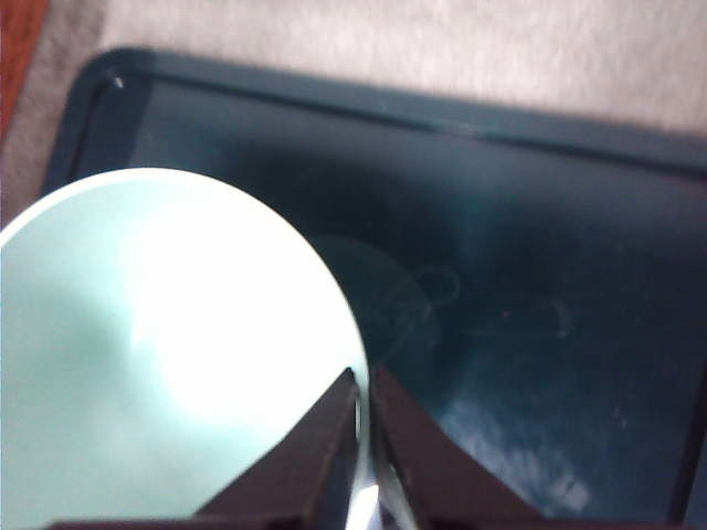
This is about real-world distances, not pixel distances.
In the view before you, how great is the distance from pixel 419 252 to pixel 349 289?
28 mm

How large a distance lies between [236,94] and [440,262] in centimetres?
10.4

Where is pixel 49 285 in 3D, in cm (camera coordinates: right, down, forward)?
(-9.0, 0.6, 14.4)

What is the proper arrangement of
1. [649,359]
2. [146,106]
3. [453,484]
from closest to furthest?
[453,484] < [649,359] < [146,106]

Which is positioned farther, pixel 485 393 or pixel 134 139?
pixel 134 139

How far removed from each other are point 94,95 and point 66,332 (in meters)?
0.11

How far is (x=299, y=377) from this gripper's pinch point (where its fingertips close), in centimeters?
4.3

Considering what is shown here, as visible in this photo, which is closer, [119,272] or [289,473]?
[289,473]

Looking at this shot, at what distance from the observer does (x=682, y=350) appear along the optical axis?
0.480 feet

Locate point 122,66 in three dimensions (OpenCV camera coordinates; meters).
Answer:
(-0.099, -0.082, 0.207)

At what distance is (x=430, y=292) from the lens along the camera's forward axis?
168 millimetres

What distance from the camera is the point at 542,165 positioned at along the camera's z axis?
0.532ft

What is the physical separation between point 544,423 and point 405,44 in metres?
0.14

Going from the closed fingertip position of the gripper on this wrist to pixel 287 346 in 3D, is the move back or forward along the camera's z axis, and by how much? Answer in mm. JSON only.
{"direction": "forward", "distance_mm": 39}

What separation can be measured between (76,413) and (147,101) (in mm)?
124

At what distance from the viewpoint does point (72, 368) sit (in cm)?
15.7

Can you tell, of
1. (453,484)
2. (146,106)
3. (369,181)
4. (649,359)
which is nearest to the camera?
(453,484)

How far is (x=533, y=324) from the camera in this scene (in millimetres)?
158

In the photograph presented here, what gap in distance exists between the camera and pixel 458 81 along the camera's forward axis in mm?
174

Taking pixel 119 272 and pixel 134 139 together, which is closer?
pixel 119 272

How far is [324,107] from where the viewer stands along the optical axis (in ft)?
0.61

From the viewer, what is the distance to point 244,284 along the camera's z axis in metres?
0.16

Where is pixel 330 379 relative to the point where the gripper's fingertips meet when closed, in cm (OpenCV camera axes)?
(-1.1, 0.6, 3.1)

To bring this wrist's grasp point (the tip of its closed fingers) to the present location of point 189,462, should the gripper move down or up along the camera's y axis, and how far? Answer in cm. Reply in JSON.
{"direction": "down", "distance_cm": 3.4}

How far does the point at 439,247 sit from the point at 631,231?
0.06 metres

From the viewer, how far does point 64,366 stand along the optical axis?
0.15 m

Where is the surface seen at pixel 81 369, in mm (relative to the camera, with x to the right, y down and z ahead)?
(-89, 34, 159)
